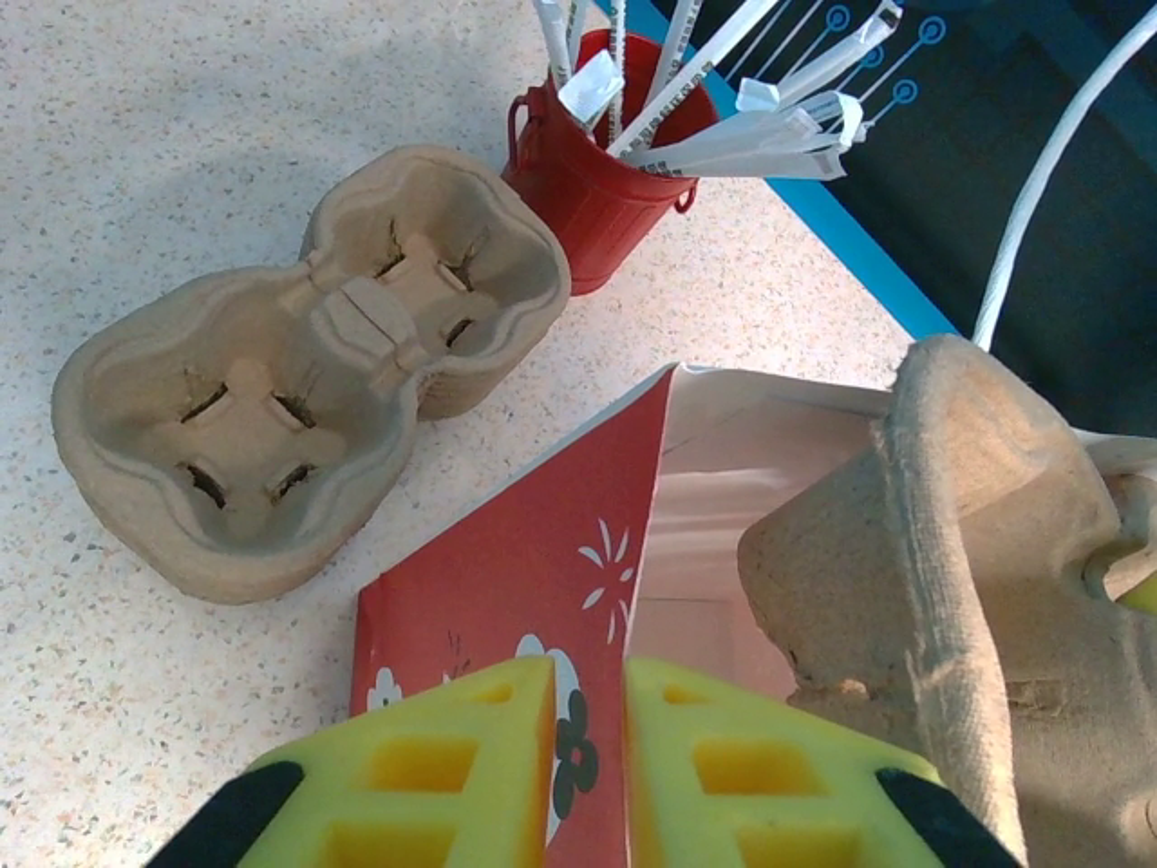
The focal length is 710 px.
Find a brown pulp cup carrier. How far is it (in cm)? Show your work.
Position in the image: (235, 424)
Edge pixels: (224, 273), (408, 457)
Size in pixels = sqrt((408 - 224)^2 + (457 - 273)^2) = 260 px
True size ≈ 9.4 cm
Distance from the camera = focal length * true size / size in pixels = 710 * 9.4 / 260 = 25.7 cm
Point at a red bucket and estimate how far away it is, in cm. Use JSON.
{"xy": [597, 203], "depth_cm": 35.4}
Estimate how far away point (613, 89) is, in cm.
24.3
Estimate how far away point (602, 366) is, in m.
0.43
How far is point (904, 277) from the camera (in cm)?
60.3
